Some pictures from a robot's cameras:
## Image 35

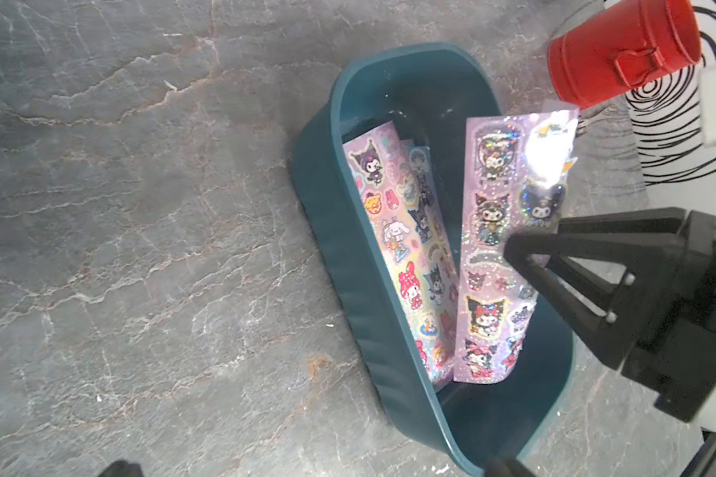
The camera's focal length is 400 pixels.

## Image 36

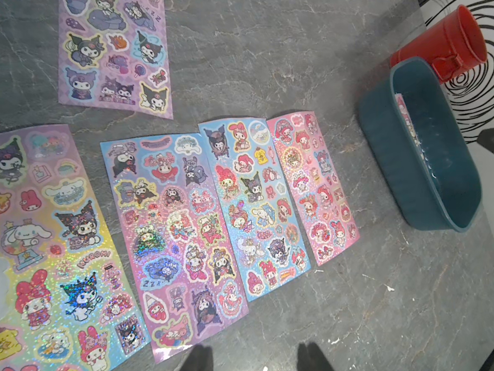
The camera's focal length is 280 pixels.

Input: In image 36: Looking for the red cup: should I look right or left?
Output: right
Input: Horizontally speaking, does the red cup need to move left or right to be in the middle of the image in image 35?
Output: left
